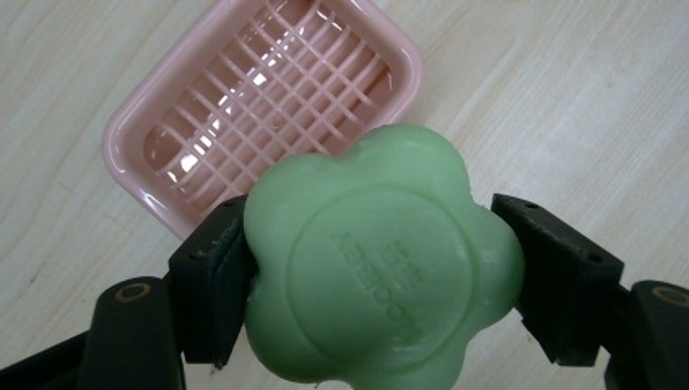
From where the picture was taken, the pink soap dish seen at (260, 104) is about 6 in away.
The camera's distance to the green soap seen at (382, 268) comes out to 3 in.
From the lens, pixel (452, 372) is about 3 in away.
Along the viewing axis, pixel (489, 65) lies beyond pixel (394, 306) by 4 in.
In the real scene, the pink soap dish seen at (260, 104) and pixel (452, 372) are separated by 5 in, point to point.
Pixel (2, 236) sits 7 in from the camera.
